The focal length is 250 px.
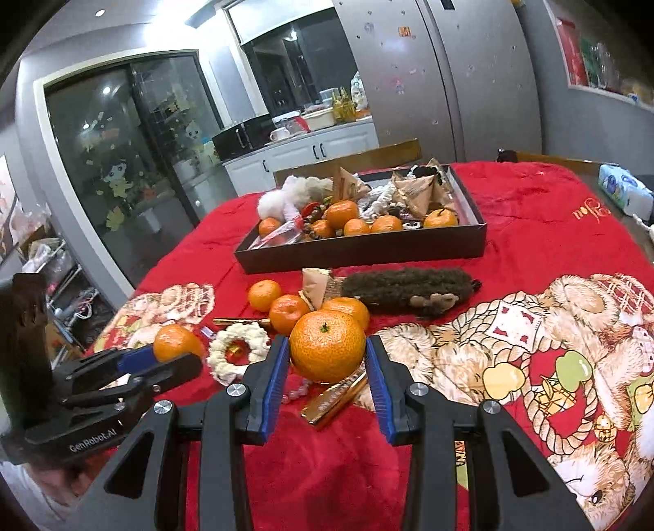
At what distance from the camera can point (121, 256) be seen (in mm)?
1212

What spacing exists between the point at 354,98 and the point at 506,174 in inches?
58.86

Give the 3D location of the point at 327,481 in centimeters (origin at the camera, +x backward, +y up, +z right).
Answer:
(-12.2, -13.1, 0.1)

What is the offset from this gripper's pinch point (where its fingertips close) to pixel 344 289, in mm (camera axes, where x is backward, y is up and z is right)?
(-104, 25, 16)

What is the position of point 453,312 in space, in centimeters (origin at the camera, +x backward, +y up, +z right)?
(-19.7, -3.0, 11.0)

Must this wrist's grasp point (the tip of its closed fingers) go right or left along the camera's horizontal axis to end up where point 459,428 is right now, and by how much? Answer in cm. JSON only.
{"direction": "right", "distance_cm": 4.1}

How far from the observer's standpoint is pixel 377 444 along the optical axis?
0.444 ft

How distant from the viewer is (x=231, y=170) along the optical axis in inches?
74.79

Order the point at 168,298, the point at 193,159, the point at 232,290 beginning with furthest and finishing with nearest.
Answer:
1. the point at 193,159
2. the point at 168,298
3. the point at 232,290

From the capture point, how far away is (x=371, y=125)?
4.609 feet

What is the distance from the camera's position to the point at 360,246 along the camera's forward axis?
26.8 centimetres

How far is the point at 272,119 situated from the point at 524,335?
226.4 centimetres

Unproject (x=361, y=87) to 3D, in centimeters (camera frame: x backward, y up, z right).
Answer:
(-134.2, 129.0, 23.7)

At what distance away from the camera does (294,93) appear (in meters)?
1.729

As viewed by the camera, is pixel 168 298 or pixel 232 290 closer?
pixel 232 290

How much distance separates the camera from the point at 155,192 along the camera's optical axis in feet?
4.729

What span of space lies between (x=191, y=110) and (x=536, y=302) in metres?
2.480

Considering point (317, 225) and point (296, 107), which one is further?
point (296, 107)

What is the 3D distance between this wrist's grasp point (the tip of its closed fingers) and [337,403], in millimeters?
61

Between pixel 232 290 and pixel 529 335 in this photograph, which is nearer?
pixel 529 335

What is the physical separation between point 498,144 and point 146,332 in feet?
4.754

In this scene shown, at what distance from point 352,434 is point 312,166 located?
79.5 centimetres

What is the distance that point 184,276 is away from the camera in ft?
1.334

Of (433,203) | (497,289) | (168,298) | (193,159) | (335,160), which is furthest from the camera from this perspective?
(193,159)

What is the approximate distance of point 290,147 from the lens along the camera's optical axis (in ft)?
5.458

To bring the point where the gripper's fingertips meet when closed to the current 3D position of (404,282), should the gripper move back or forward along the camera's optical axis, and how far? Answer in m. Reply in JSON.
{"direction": "forward", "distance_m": 0.071}

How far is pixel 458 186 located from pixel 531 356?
0.271 m
